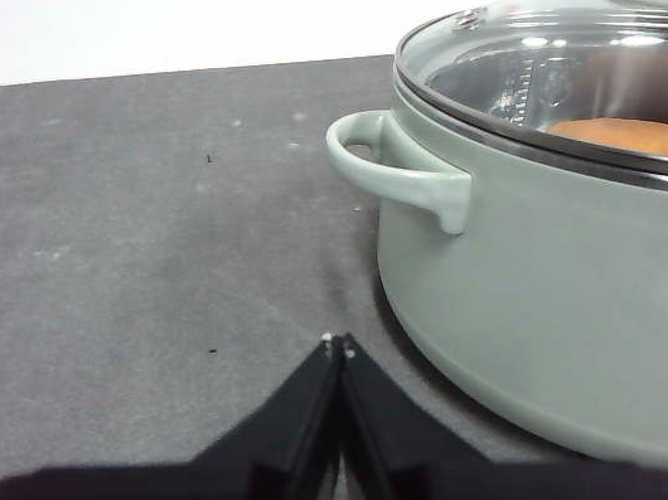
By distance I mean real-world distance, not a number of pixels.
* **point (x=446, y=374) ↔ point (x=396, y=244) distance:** 6 cm
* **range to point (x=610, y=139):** 26 cm
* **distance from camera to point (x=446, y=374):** 26 cm
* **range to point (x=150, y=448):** 25 cm
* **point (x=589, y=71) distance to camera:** 32 cm
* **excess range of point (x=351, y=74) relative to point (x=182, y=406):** 42 cm
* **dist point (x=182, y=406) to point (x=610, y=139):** 24 cm
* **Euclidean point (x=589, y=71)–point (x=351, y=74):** 41 cm
